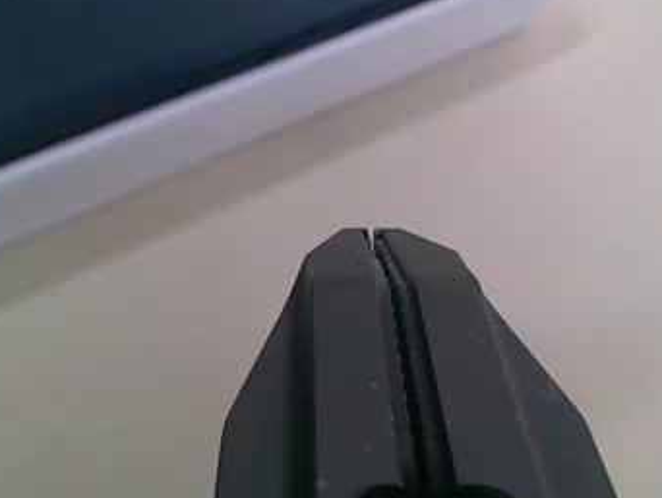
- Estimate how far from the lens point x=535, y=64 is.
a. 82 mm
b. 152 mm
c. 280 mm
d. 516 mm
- b. 152 mm
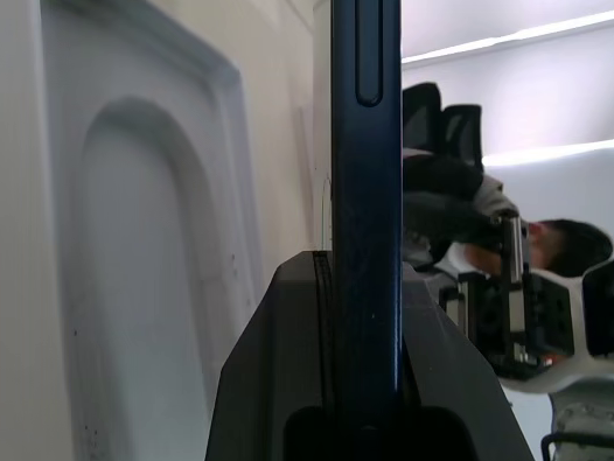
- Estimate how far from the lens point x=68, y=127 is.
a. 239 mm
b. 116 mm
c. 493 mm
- b. 116 mm
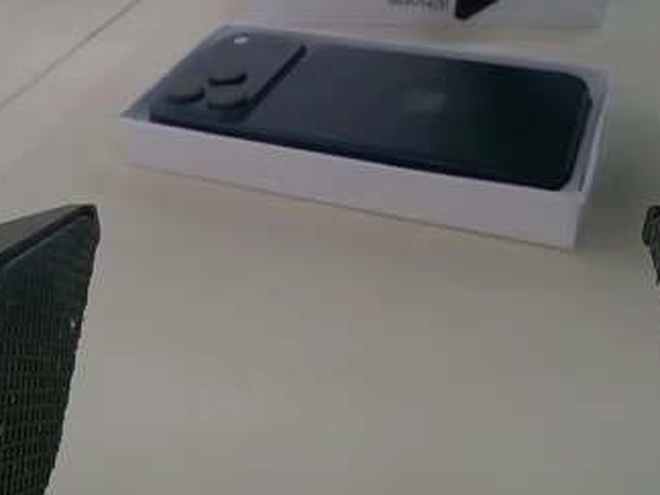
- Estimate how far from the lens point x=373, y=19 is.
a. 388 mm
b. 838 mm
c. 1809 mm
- a. 388 mm
